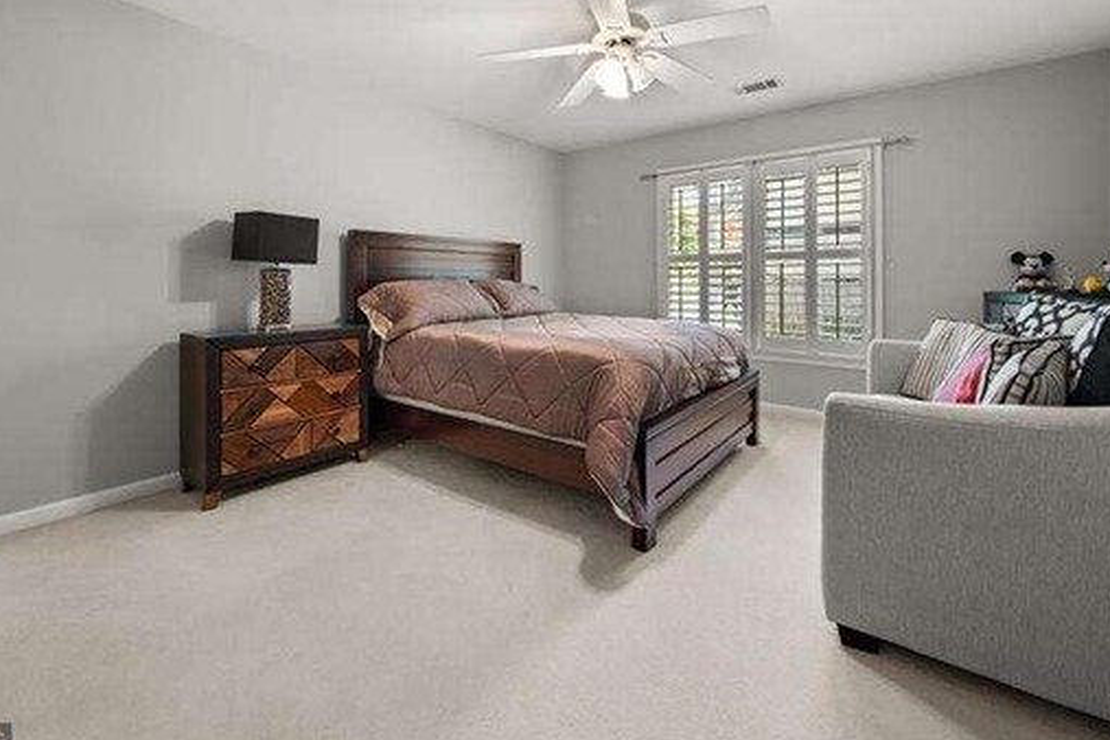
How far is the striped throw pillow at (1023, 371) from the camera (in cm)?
140.0
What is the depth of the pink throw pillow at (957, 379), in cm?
174.8
